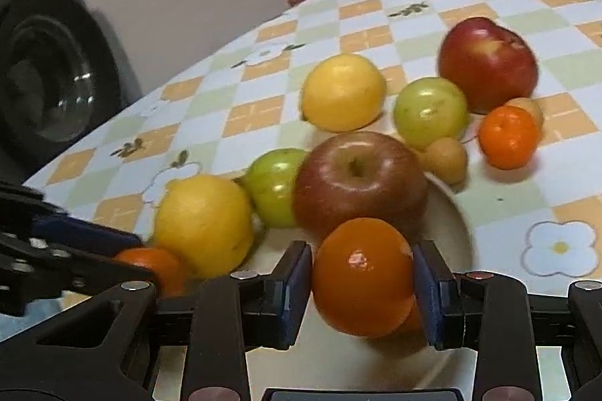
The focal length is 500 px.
Wedging a spacer between the dark apple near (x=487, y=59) and the lemon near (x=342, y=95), should it be placed just left or right of the dark apple in the image?
left
If a laser pointer's dot moved from the lemon to the dark apple on a screen displaying this picture, would it travel left or right?
right
